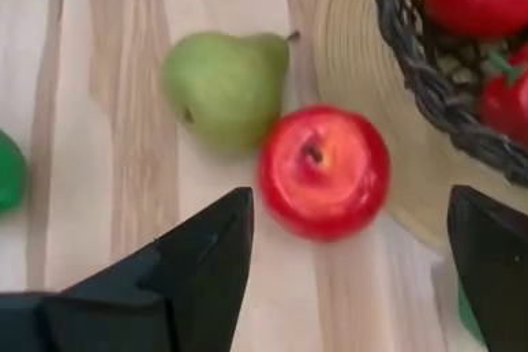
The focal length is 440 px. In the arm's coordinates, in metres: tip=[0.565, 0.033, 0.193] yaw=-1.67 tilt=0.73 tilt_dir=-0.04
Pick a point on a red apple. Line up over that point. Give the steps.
Red apple: pixel (322, 172)
Spot straight below the gripper: (340, 265)
Gap right in the picture: about -0.009 m
Gap up in the picture: about 0.042 m
Picture right, in the arm's axes = (cos(yaw), sin(yaw)) = (cos(-1.67), sin(-1.67)) = (-0.099, -0.995)
Picture up, in the arm's axes = (-sin(yaw), cos(yaw)) = (0.995, -0.099)
Move = gap right * picture right + gap up * picture up = -0.009 * (-0.099, -0.995) + 0.042 * (0.995, -0.099) = (0.043, 0.005) m
New position = tip + move = (0.565, 0.033) + (0.043, 0.005) = (0.608, 0.038) m
Distance to move = sqrt(0.043^2 + 0.005^2) = 0.043 m
Lined up before moving (within 0.02 m)? 0.043 >= 0.02, so no
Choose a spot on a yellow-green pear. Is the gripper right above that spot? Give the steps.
Yellow-green pear: pixel (227, 88)
Spot straight below the gripper: (340, 265)
Gap right in the picture: about -0.062 m
Gap up in the picture: about 0.090 m
Picture right, in the arm's axes = (cos(yaw), sin(yaw)) = (cos(-1.67), sin(-1.67)) = (-0.099, -0.995)
Picture up, in the arm's axes = (-sin(yaw), cos(yaw)) = (0.995, -0.099)
Move = gap right * picture right + gap up * picture up = -0.062 * (-0.099, -0.995) + 0.090 * (0.995, -0.099) = (0.096, 0.053) m
New position = tip + move = (0.565, 0.033) + (0.096, 0.053) = (0.661, 0.086) m
Distance to move = sqrt(0.096^2 + 0.053^2) = 0.110 m
Lined up (within 0.02 m)? 0.110 >= 0.02, so no
